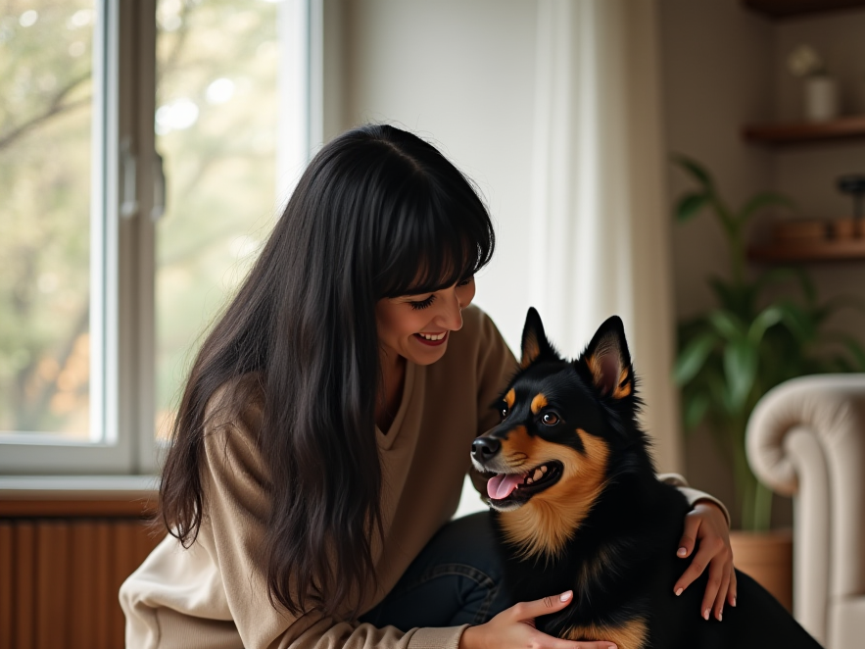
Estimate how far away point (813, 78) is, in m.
5.016
